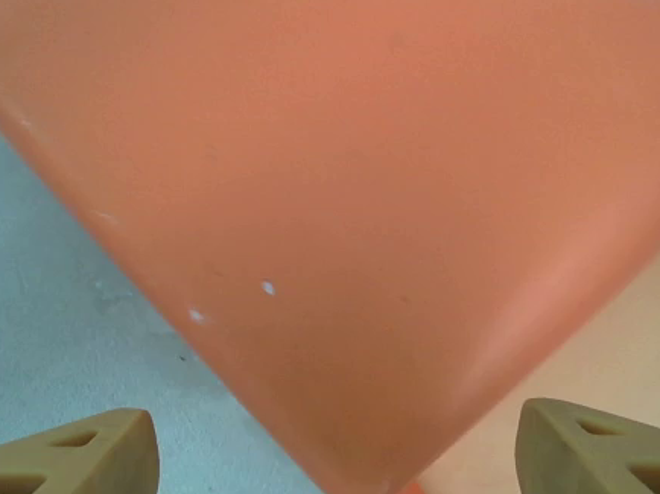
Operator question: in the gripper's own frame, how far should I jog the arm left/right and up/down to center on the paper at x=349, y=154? 0.004 metres right, then 0.024 metres up
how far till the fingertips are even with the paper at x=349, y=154 0.060 metres
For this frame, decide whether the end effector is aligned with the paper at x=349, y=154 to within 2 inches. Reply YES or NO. YES
